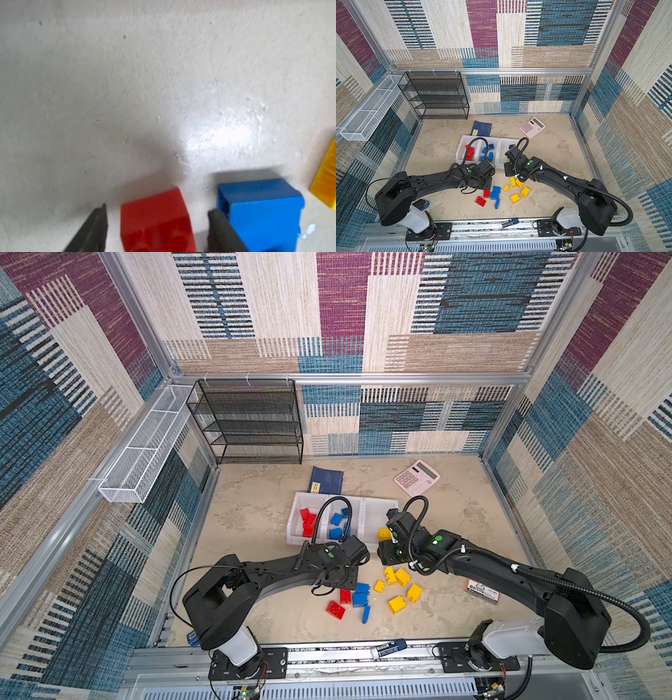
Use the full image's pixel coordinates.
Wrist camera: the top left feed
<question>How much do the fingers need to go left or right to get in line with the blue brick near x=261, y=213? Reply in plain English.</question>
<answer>That's 5cm to the right.</answer>
